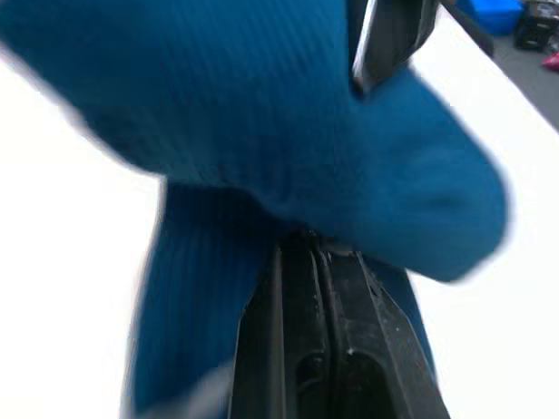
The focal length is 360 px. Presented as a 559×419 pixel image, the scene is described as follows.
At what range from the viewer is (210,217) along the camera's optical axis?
0.09 metres

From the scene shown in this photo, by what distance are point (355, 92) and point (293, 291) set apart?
0.119ft

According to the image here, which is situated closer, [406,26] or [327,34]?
[327,34]

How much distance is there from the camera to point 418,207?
2.94 inches

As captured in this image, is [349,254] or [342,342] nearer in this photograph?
[342,342]

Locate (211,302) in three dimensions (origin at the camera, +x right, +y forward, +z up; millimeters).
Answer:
(-16, 88, -22)

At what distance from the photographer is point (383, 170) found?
2.73 inches

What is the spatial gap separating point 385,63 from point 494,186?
39 mm

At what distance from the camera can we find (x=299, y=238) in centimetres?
8.5

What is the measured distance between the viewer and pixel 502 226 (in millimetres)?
82

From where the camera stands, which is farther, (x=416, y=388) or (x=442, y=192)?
(x=442, y=192)

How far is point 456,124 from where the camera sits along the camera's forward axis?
0.08 meters

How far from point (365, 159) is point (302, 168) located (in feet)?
0.04

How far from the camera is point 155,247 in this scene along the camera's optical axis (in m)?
0.09

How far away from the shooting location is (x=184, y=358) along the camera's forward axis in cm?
8.2

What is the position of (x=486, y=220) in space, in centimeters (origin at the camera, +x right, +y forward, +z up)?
(4.6, 8.0, -0.2)

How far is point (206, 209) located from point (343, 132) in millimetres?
47

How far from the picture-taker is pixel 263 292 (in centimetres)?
6.8

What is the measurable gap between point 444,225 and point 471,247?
0.033 ft

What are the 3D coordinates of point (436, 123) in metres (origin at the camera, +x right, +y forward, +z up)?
(0.034, 0.078, 0.019)
